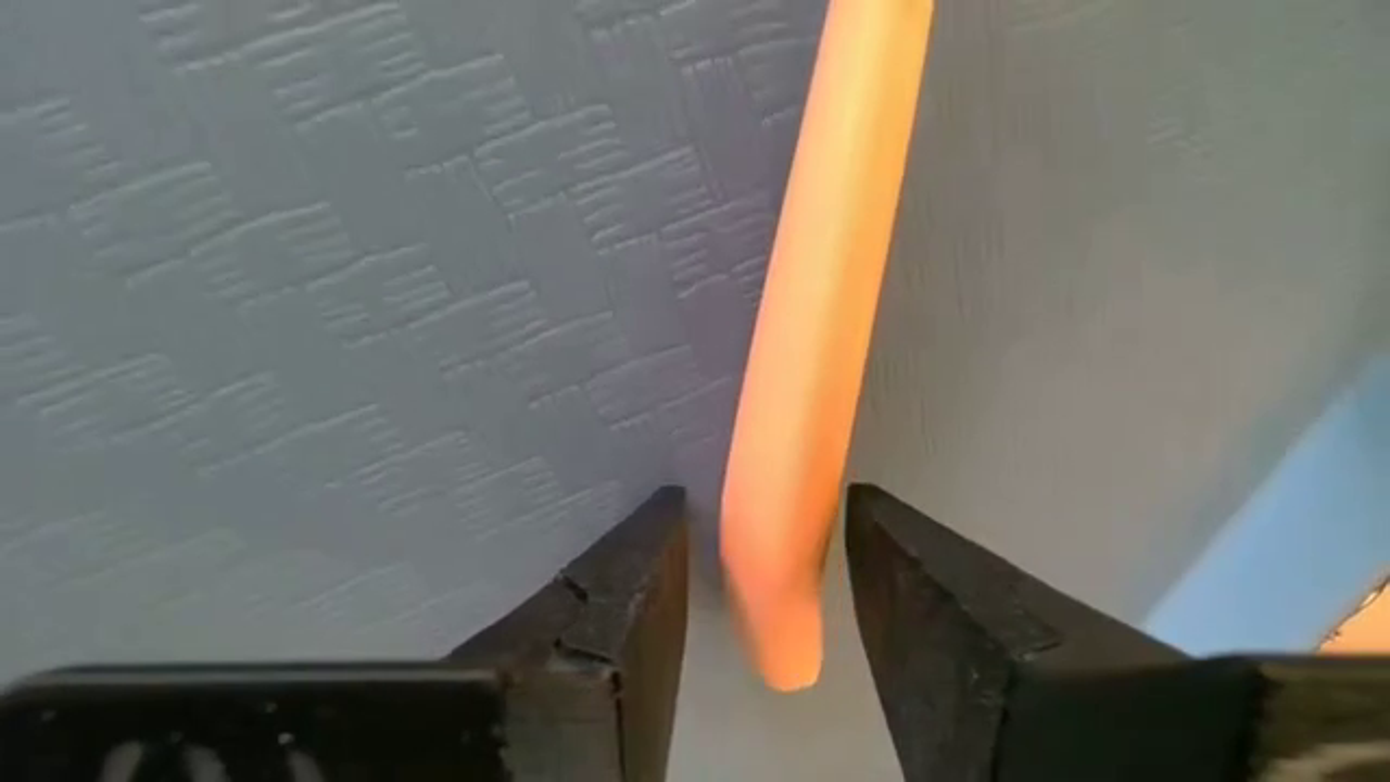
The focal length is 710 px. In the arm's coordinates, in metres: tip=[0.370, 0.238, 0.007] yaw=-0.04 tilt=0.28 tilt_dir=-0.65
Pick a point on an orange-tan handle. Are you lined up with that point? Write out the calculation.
Orange-tan handle: at (804, 379)
Spot straight below the gripper: (776, 511)
Gap right in the image ≈ 0.001 m
Gap up in the image ≈ 0.026 m
Image right, in the arm's axes = (cos(yaw), sin(yaw)) = (cos(-0.04), sin(-0.04)) = (0.999, -0.040)
Image up, in the arm's axes = (-sin(yaw), cos(yaw)) = (0.040, 0.999)
Move = gap right × image right + gap up × image up = 0.001 × (0.999, -0.040) + 0.026 × (0.040, 0.999) = (0.002, 0.026) m
Target = tip + move = (0.370, 0.238) + (0.002, 0.026) = (0.372, 0.264) m
Length of the move = √(0.002² + 0.026²) = 0.026 m
Lined up (within 0.02 m)? 0.026 ≥ 0.02, so no
